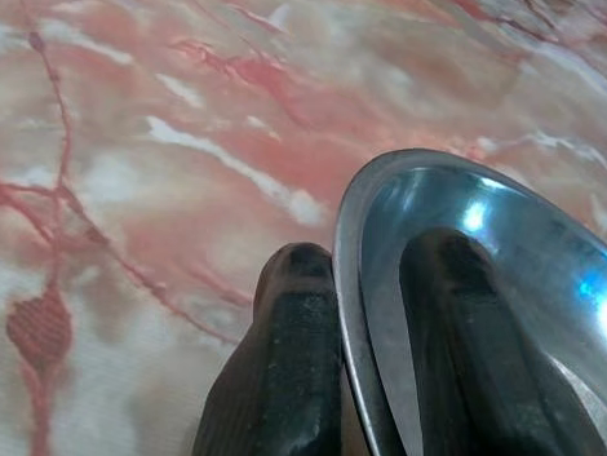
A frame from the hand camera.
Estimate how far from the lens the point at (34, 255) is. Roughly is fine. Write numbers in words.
One hundred forty-six millimetres.
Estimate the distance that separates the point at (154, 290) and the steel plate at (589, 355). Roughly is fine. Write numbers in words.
One hundred fifty-four millimetres.
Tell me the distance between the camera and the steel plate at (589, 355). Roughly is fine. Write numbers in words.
One hundred eighty-four millimetres.
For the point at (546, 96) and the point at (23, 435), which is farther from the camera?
The point at (546, 96).
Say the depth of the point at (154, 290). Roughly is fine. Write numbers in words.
One hundred fifty-one millimetres.
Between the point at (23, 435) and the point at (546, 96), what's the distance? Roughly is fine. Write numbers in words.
Three hundred eighty-three millimetres.
